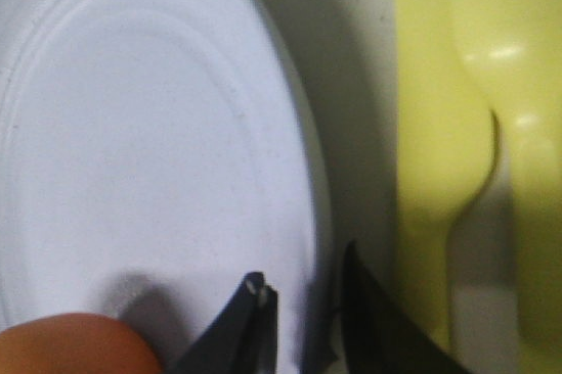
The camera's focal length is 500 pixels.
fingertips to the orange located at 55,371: 7.6 centimetres
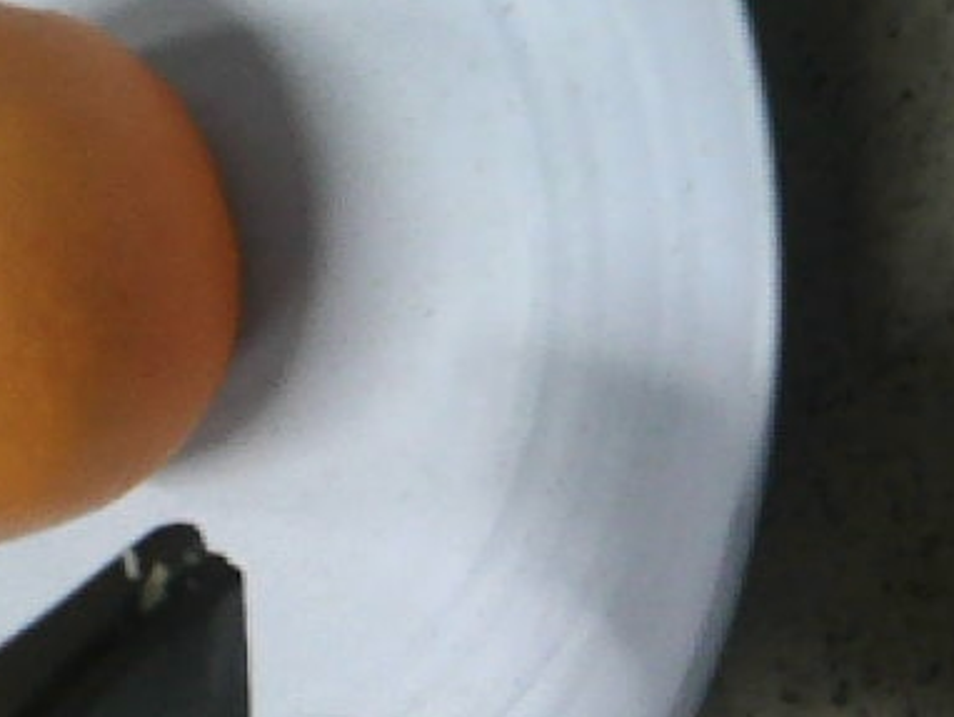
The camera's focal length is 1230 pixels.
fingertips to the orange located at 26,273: 7.9 centimetres
